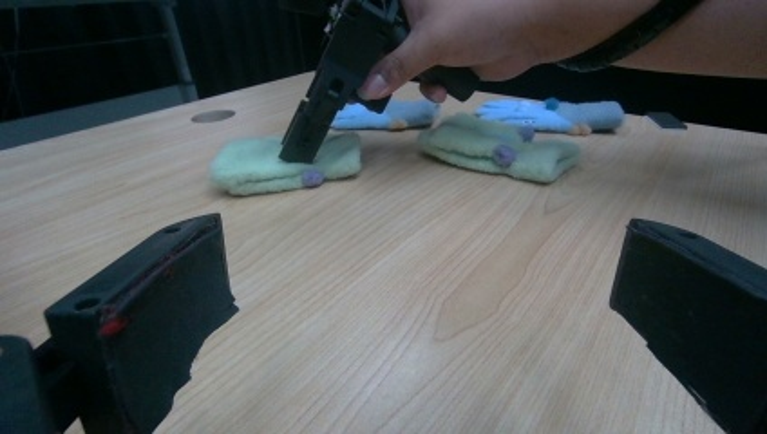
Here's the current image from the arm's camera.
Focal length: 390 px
<question>If the pale green mitten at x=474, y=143 tows the sock at x=248, y=169 behind it, which way is the pair heading in the image, right or left?</question>
<answer>Right</answer>
<question>Does a push to the right in the image carry the pale green mitten toward or away from the sock at x=248, y=169?</question>
<answer>Away from</answer>
